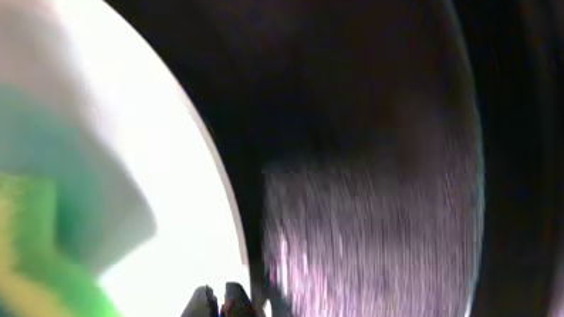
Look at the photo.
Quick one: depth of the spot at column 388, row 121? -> About 12.5 cm from the camera.
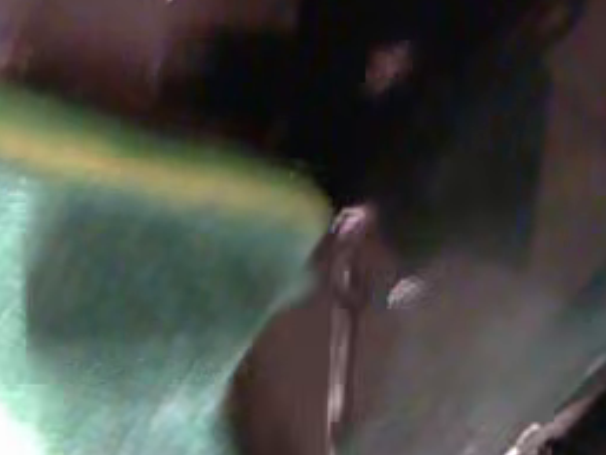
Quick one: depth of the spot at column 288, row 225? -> About 11.2 cm from the camera.
